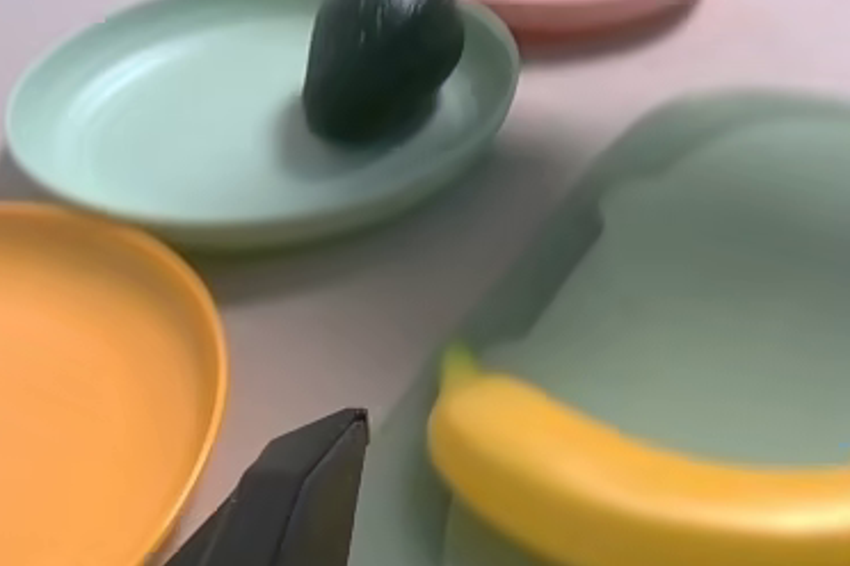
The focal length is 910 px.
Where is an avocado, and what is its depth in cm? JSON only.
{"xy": [387, 51], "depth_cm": 33.8}
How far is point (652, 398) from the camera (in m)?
0.262
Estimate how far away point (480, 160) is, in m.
0.353
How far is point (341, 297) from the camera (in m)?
0.293
